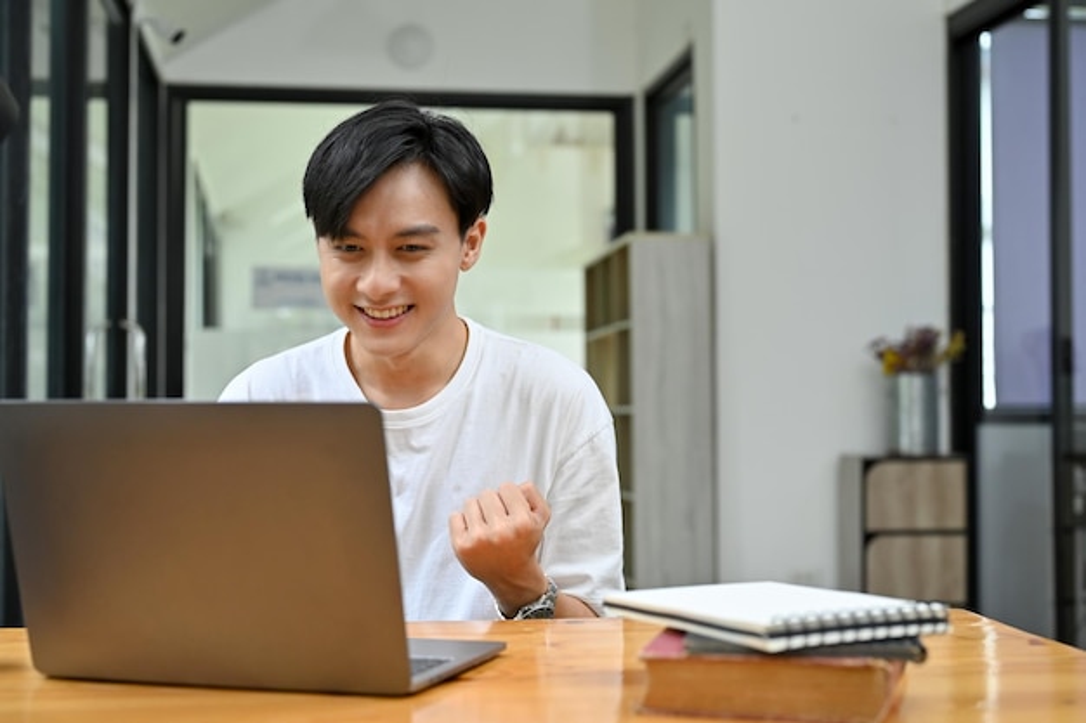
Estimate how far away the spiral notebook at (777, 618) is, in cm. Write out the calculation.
Edges: (607, 613), (948, 613)
Physical span ≈ 22.7 cm
Span in the image = 948 − 607 = 341 px
Focal length ≈ 1490 px
Depth = focal length × physical span / span in the image = 1490 × 22.7 / 341 = 99.2 cm
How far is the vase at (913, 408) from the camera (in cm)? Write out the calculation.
Edges: (913, 372), (913, 455)
Physical span ≈ 28.1 cm
Span in the image = 455 − 372 = 83 px
Depth = focal length × physical span / span in the image = 1490 × 28.1 / 83 = 504.4 cm
